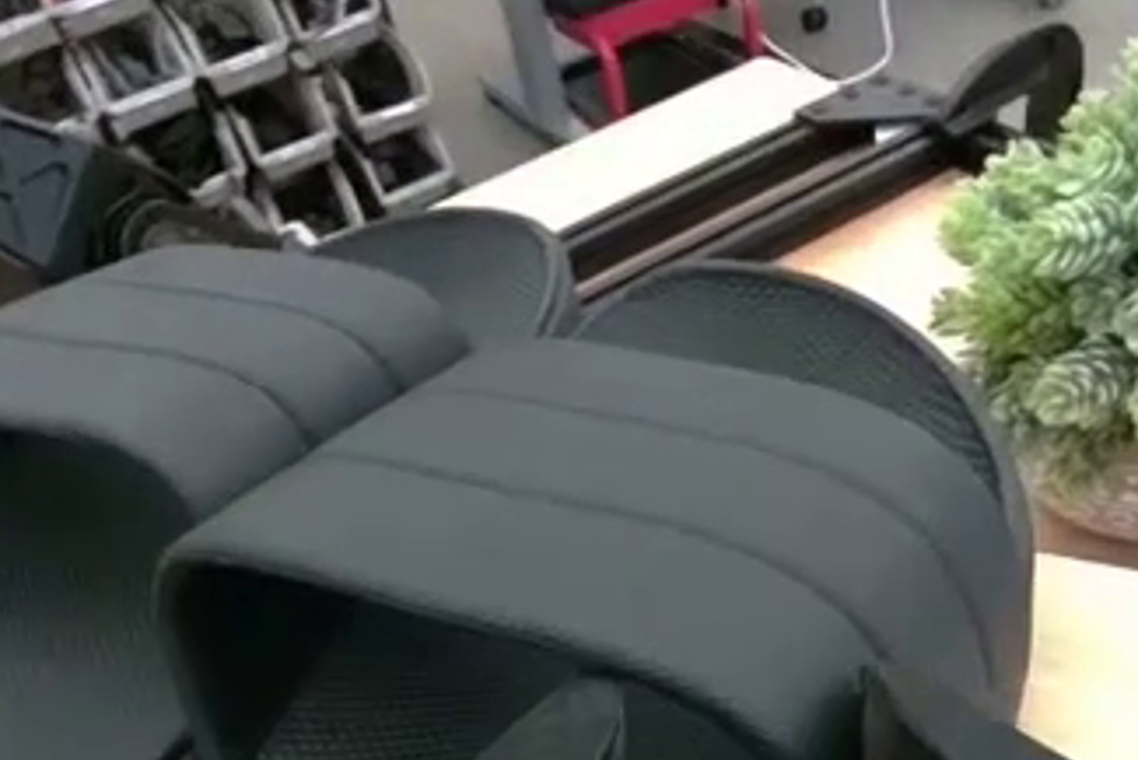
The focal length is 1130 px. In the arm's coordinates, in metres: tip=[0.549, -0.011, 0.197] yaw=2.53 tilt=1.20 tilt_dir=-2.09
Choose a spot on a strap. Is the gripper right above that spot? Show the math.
Strap: at (681, 516)
Where the gripper would land: (737, 709)
Error right in the picture ≈ -0.004 m
Error up in the picture ≈ 0.024 m
Picture right, in the arm's axes = (cos(yaw), sin(yaw)) = (cos(2.53), sin(2.53)) = (-0.819, 0.574)
Picture up, in the arm's axes = (-sin(yaw), cos(yaw)) = (-0.574, -0.819)
Move = error right · picture right + error up · picture up = -0.004 · (-0.819, 0.574) + 0.024 · (-0.574, -0.819) = (-0.011, -0.022) m
Goal = tip + move = (0.549, -0.011) + (-0.011, -0.022) = (0.538, -0.033) m
Distance to move = √((-0.011)² + (-0.022)²) = 0.025 m
Lined up (within 0.02 m)? 0.025 ≥ 0.02, so no
